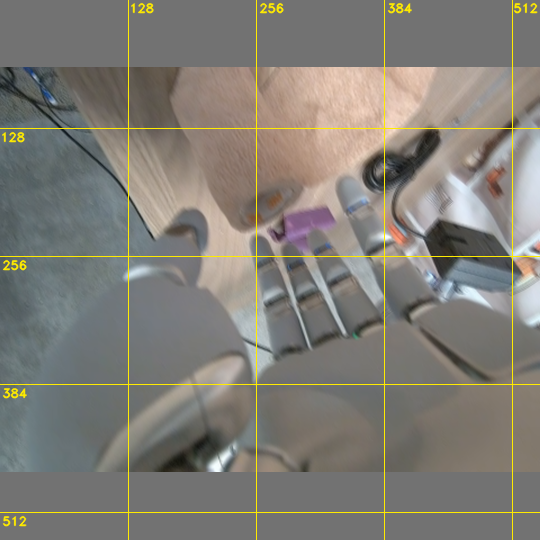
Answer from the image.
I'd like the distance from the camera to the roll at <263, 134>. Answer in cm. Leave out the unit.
11.9

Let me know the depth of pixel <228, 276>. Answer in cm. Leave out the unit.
49.7

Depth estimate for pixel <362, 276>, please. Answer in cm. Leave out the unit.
99.2

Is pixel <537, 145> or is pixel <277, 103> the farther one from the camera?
pixel <537, 145>

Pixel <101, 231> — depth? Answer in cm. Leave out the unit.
85.5

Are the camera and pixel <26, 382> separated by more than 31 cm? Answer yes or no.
yes

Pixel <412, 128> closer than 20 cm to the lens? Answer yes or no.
no

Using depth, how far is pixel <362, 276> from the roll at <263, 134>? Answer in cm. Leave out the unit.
95.7

